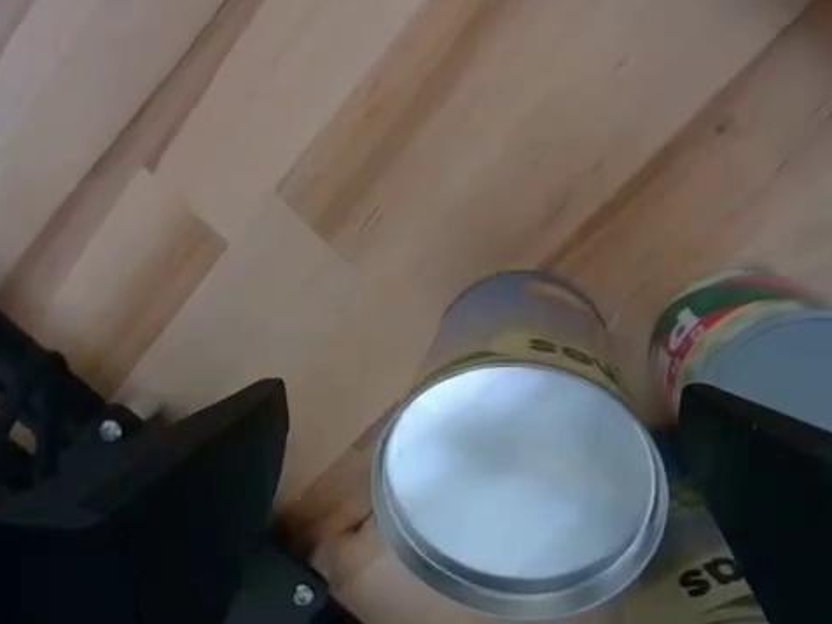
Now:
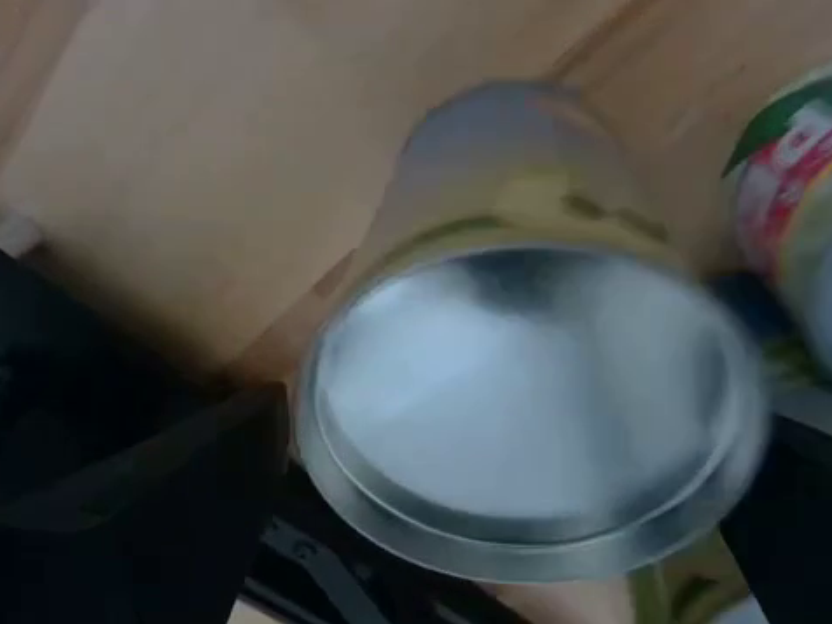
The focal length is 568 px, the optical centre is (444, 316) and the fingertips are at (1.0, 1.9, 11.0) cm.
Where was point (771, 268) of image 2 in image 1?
[674, 419]
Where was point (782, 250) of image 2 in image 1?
[674, 406]
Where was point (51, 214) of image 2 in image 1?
[172, 387]
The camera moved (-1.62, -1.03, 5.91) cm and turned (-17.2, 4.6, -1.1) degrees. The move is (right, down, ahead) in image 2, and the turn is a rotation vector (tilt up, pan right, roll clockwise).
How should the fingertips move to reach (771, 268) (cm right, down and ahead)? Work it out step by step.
Same point in image 1: (674, 419)
Lens distortion: small
Corrected for the turn = (674, 419) rotated by (17.2, -4.6, 1.1) degrees = (620, 250)
Parallax in x = 620 − 771 = -151 px
Pixels from centre = 620 − 444 = 176 px
Depth = (focal length × move right − pixels from centre × move ahead) ÷ parallax = (568 × (-1.62) − 176 × 5.91) ÷ (-151) = (-920.16 − 1040.16) ÷ (-151) = -1960.32 ÷ (-151) = 13.0 cm
Right of the camera = (x − centre x) × depth ÷ focal length = (771 − 444) × 13.0 ÷ 568 = 7.5 cm
Down from the camera = (y − centre y) × depth ÷ focal length = (268 − 316) × 13.0 ÷ 568 = -1.1 cm
From the fingertips = (right, down, depth) − fingertips = (7.5, -1.1, 13.0) − (1.0, 1.9, 11.0) = (6.5, -3.0, 2.0) cm
Would the fingertips close on that exact spot? no
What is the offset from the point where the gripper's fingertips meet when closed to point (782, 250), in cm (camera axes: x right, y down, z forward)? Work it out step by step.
Same point in image 1: (674, 406)
Lens distortion: small
Corrected for the turn = (674, 406) rotated by (17.2, -4.6, 1.1) degrees = (622, 238)
Parallax in x = 622 − 782 = -160 px
Pixels from centre = 622 − 444 = 178 px
Depth = (focal length × move right − pixels from centre × move ahead) ÷ parallax = (568 × (-1.62) − 178 × 5.91) ÷ (-160) = (-920.16 − 1051.98) ÷ (-160) = -1972.14 ÷ (-160) = 12.3 cm
Right of the camera = (x − centre x) × depth ÷ focal length = (782 − 444) × 12.3 ÷ 568 = 7.3 cm
Down from the camera = (y − centre y) × depth ÷ focal length = (250 − 316) × 12.3 ÷ 568 = -1.4 cm
From the fingertips = (right, down, depth) − fingertips = (7.3, -1.4, 12.3) − (1.0, 1.9, 11.0) = (6.3, -3.3, 1.3) cm
Would the fingertips close on that exact spot? no
